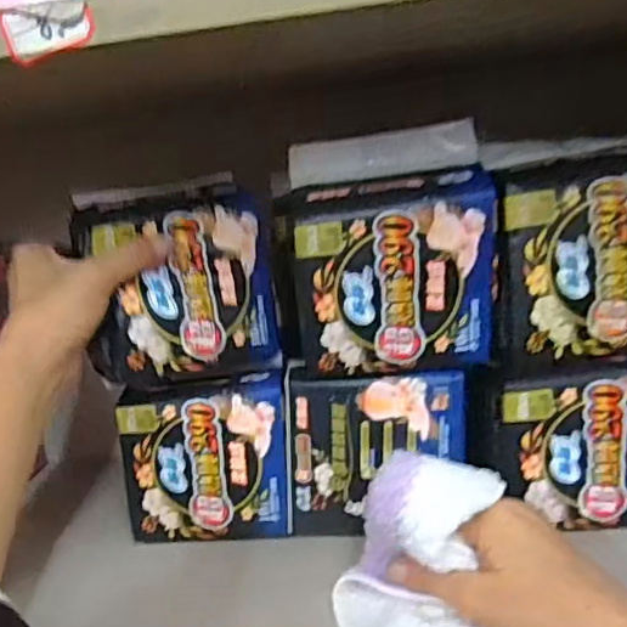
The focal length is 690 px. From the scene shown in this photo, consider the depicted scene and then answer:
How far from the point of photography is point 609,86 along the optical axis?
19.36 inches

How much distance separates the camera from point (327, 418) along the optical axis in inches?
17.69

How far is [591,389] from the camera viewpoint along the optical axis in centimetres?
44.4

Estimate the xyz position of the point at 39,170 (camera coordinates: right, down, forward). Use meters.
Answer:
(-0.269, -0.134, 0.660)

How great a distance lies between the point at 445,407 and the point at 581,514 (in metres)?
0.111

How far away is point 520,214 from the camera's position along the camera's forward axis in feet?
1.406

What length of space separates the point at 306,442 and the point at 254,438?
1.36 inches

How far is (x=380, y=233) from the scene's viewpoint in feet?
1.371

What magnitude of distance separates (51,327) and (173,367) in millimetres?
85

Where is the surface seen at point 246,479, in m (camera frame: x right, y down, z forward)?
(-0.048, 0.115, 0.451)

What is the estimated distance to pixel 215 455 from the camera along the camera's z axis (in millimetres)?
451

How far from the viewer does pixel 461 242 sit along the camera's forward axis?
422mm

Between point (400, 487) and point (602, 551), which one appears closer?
point (400, 487)

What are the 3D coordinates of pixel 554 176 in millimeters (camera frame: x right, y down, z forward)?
(129, -70, 432)

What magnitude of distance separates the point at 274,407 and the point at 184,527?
0.106 meters

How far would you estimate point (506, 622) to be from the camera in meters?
0.335

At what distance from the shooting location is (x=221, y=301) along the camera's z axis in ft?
1.429

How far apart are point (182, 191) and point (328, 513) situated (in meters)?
0.231
